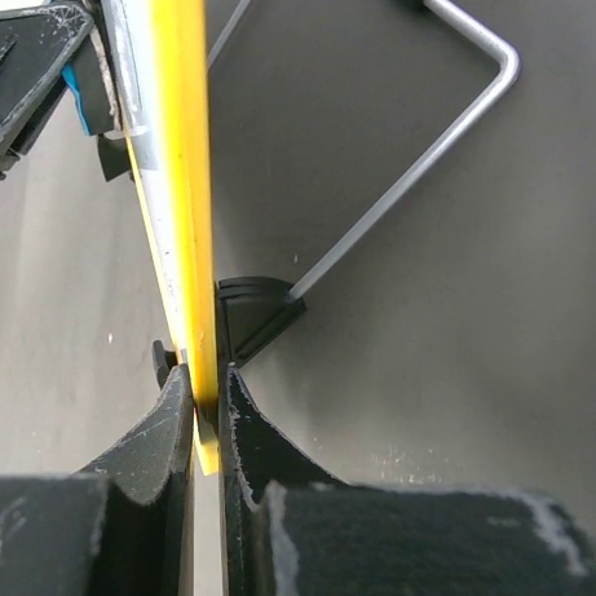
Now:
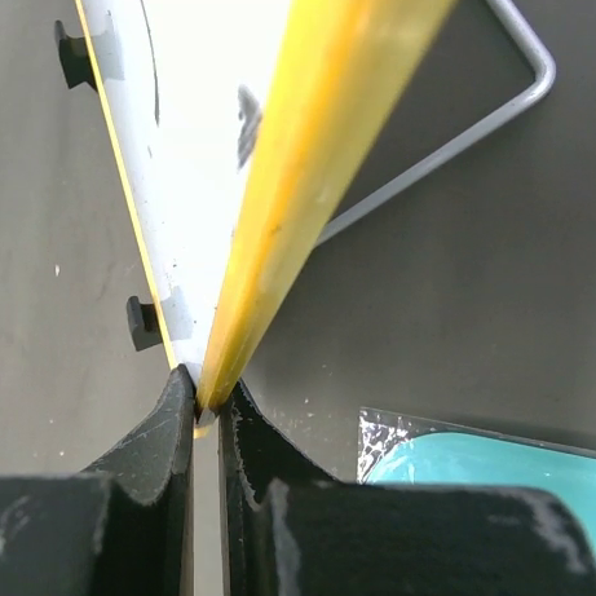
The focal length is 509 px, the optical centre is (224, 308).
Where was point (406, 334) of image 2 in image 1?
[381, 409]
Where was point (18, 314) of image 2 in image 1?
[80, 377]
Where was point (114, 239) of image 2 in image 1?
[152, 312]
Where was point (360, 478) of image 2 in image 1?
hidden
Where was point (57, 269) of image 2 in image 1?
[110, 337]
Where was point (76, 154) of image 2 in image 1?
[129, 236]
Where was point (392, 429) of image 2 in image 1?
hidden
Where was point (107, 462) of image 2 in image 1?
on the gripper
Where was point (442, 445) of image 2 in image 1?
hidden
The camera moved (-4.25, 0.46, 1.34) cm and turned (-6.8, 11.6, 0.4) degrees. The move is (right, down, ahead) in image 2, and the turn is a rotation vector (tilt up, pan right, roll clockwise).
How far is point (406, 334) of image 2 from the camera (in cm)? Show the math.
In image 1: (381, 409)
Lens distortion: small
Without the rotation = (381, 409) rotated by (6.8, -11.6, -0.4) degrees = (272, 344)
Disparity in x = 272 - 406 = -134 px
Pixels from centre = 272 - 224 = 48 px
Depth = (focal length * move right - pixels from centre * move ahead) / disparity = (509 * (-4.25) - 48 * 1.34) / (-134) = (-2163.25 - 64.32) / (-134) = -2227.57 / (-134) = 16.6 cm
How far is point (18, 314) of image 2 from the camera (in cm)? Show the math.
In image 1: (80, 377)
Lens distortion: small
Without the rotation = (80, 377) rotated by (6.8, -11.6, -0.4) degrees = (-38, 321)
Disparity in x = -38 - 18 = -56 px
Pixels from centre = -38 - 224 = -262 px
Depth = (focal length * move right - pixels from centre * move ahead) / disparity = (509 * (-4.25) - (-262) * 1.34) / (-56) = (-2163.25 - (-351.08)) / (-56) = -1812.17 / (-56) = 32.4 cm
